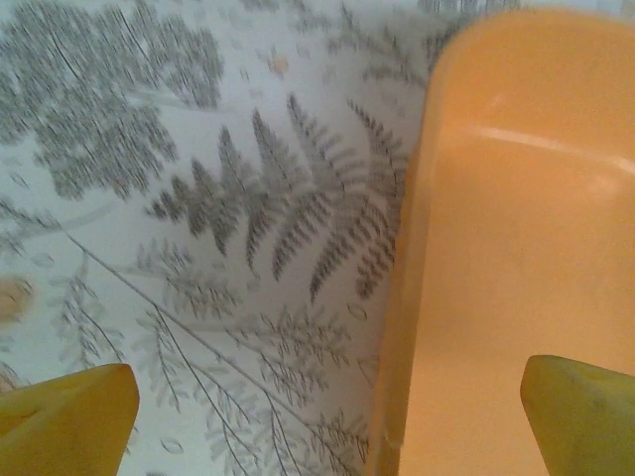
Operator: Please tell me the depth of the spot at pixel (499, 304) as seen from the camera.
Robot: approx. 0.174m
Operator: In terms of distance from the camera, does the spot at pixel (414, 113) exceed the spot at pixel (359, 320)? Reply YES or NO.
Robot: YES
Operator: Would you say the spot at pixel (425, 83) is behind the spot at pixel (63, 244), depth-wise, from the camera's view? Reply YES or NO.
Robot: YES
